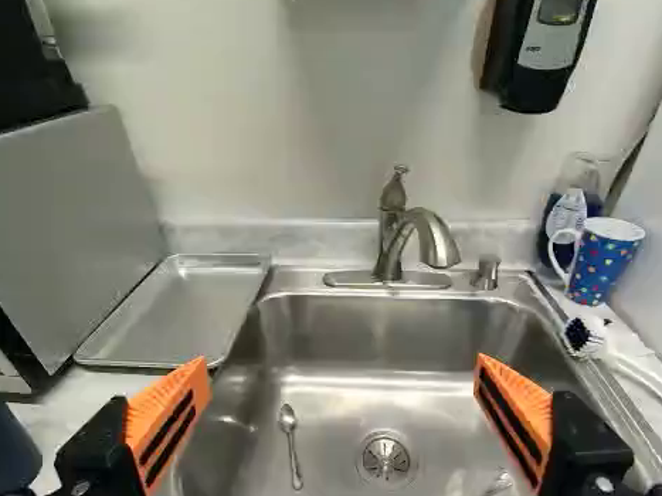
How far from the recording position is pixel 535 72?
522 mm

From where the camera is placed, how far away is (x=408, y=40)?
60.1cm

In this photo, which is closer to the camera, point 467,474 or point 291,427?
point 467,474

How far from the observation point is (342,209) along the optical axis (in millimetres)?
748

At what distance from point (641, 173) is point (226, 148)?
76.5 centimetres

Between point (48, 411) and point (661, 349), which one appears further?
point (661, 349)

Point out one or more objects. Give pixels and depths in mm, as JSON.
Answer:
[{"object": "microwave", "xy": [84, 230], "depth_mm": 532}, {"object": "metal tray", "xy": [176, 313], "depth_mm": 617}, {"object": "sink", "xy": [340, 430], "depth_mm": 624}, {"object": "faucet", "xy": [437, 238], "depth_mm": 438}, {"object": "blue patterned mug", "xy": [600, 260], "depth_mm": 564}]

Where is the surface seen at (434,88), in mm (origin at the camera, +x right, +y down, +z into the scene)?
(184, -280, 630)

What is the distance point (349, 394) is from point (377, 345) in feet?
0.398

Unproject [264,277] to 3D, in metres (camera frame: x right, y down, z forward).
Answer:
(-0.138, 0.063, 0.702)

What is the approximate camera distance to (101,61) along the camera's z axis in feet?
2.132

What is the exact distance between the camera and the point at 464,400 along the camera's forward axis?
656 millimetres

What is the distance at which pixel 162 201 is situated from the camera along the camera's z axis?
0.771 metres

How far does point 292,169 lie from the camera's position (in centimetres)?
71.8

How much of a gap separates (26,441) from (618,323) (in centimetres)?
86.1

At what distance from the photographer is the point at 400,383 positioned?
690 millimetres

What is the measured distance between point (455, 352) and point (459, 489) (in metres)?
0.252
